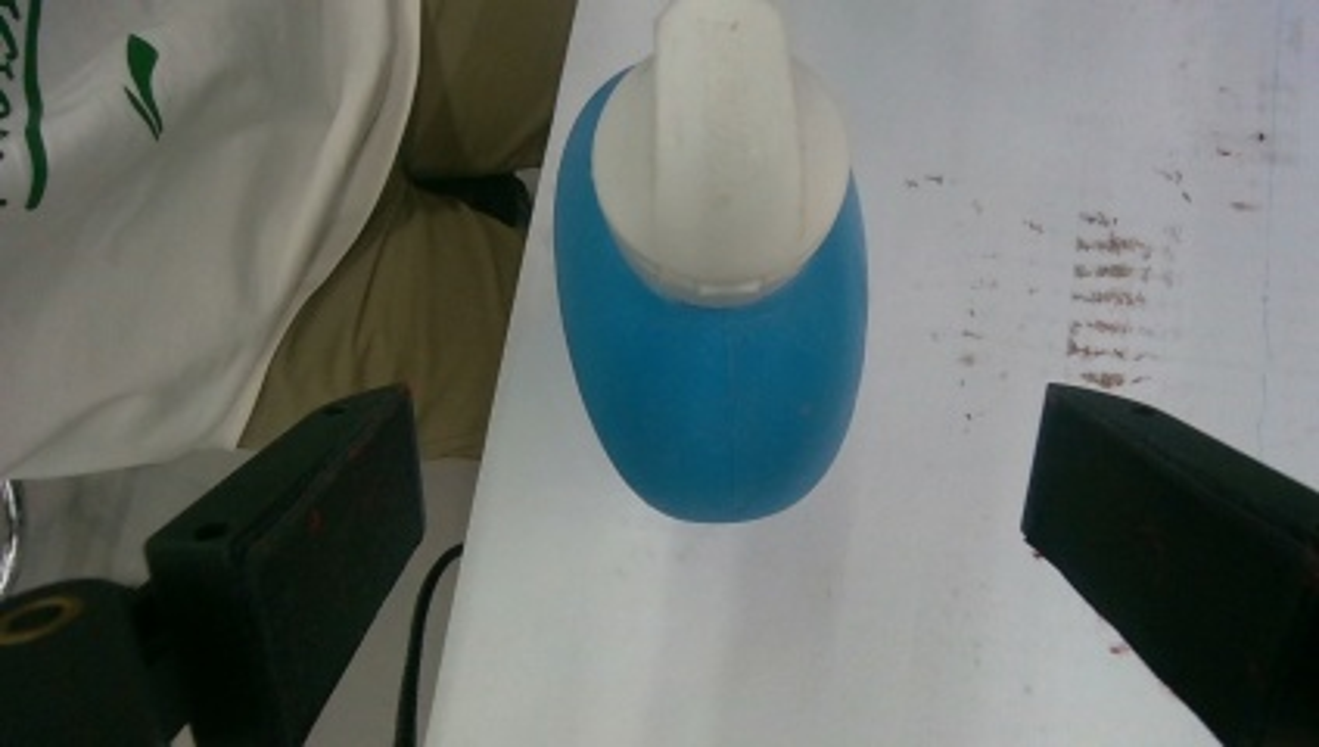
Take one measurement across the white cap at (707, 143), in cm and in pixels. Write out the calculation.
Physical span ≈ 3.1 cm
Edges: (653, 55), (788, 276)
Apparent span = √((788 - 653)² + (276 - 55)²) = 259 px
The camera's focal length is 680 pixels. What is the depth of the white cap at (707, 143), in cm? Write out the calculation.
Depth = focal length × physical span / apparent span = 680 × 3.1 / 259 = 8.1 cm
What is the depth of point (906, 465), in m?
0.27
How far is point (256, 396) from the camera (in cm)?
37.7
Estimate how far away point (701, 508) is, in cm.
12.0
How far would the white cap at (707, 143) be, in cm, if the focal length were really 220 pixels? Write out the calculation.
Depth = focal length × physical span / apparent span = 220 × 3.1 / 259 = 2.6 cm
